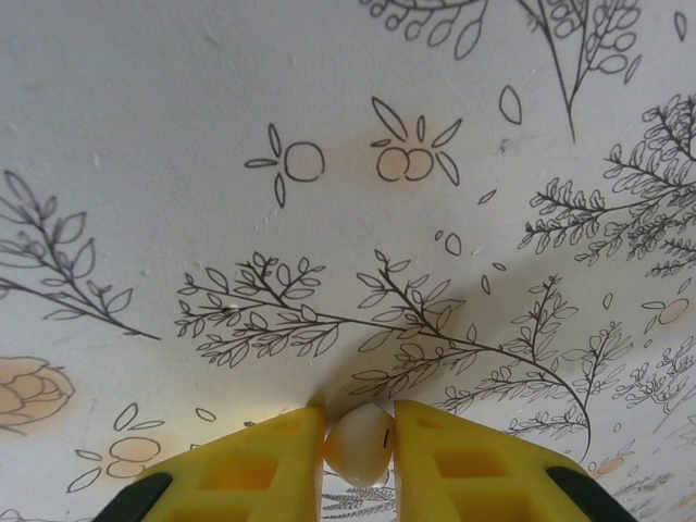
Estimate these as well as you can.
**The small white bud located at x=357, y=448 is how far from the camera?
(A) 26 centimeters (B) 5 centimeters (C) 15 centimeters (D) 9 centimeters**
D

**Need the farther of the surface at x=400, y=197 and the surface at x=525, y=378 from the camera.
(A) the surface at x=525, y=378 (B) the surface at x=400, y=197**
A

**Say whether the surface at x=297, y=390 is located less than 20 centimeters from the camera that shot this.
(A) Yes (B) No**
A

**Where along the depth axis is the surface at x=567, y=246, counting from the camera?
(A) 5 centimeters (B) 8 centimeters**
B

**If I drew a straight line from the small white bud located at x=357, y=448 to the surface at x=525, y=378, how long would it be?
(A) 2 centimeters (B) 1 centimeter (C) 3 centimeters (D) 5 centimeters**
D

